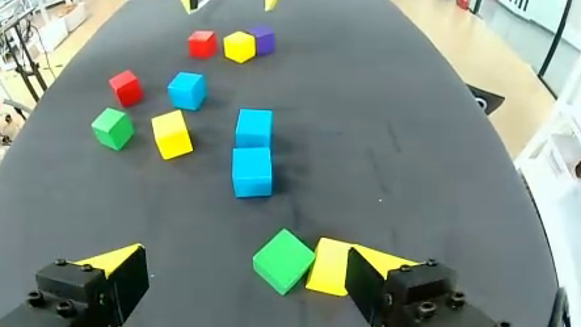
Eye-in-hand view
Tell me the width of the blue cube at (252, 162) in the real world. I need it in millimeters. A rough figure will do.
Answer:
30
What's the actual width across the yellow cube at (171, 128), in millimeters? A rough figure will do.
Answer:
29
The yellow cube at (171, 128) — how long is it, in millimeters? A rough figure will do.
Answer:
41
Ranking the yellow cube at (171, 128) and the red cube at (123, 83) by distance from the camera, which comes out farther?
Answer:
red cube
